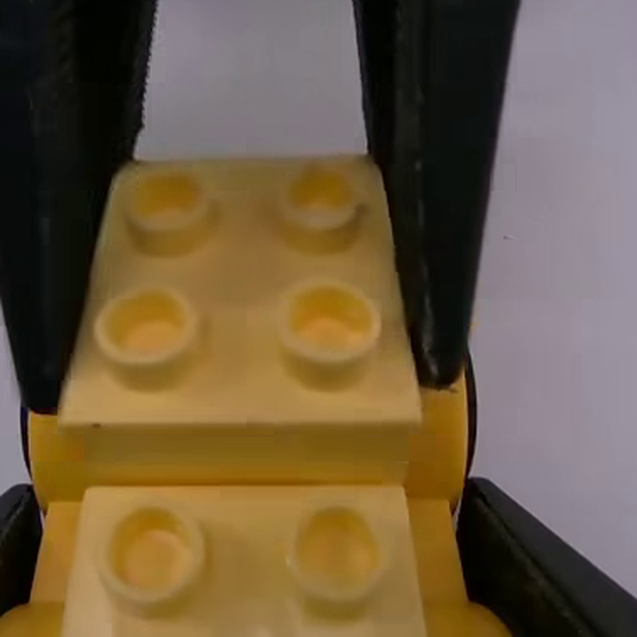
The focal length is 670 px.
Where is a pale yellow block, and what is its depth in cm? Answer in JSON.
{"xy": [428, 516], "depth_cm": 7.9}
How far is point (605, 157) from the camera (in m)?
0.153
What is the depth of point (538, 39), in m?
0.186
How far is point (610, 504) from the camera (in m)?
0.103
